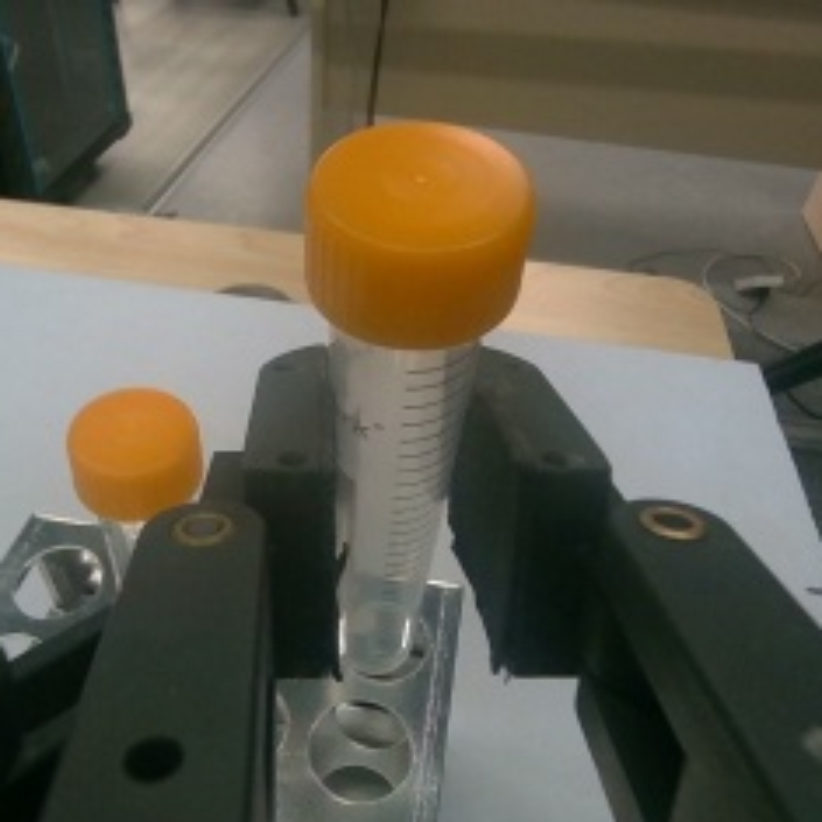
**Judging by the image, how wide do you think the orange cap at 417,187 is?
(A) 16.2cm (B) 1.7cm (C) 3.6cm (D) 7.6cm**
(B)

**distance camera the orange cap at 417,187
(A) 5.9cm (B) 10.7cm**
(A)

